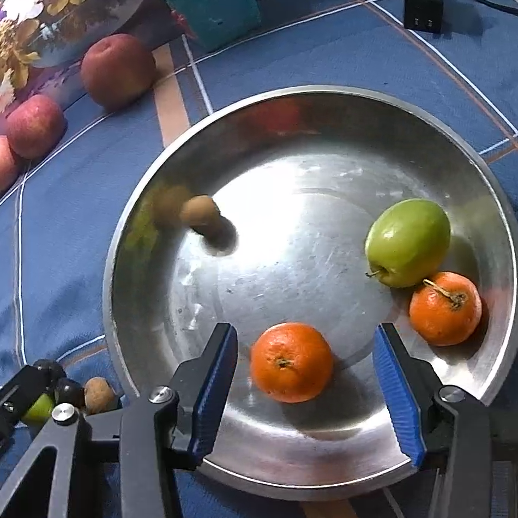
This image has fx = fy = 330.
- In a left-right flipped copy of this picture, which side would the green apple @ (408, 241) be on relative to the large orange @ (290, 359), left or right?
- left
- Would turning the camera right swing it away from or toward the green apple?
- toward
